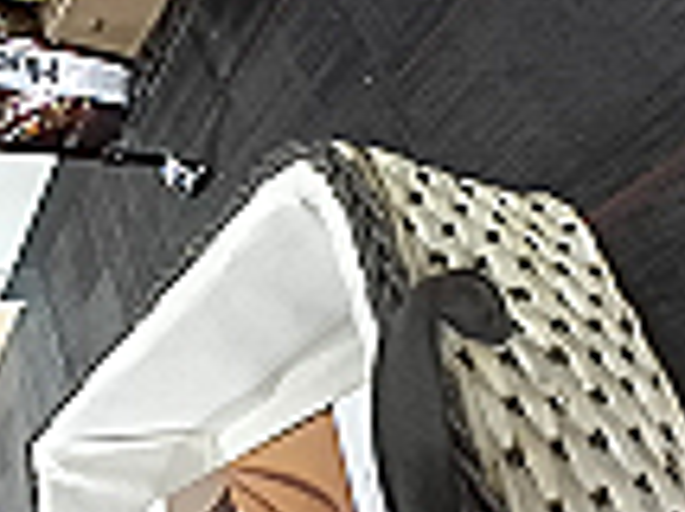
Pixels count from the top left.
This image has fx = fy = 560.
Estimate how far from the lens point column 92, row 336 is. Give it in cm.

151.6 centimetres.

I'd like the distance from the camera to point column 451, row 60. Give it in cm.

72.1 centimetres.

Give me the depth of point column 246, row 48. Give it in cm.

101.5 centimetres.

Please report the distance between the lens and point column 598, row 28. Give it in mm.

595 millimetres.

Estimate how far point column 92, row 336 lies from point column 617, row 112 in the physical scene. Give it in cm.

139.7 centimetres.

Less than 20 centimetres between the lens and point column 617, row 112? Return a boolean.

False

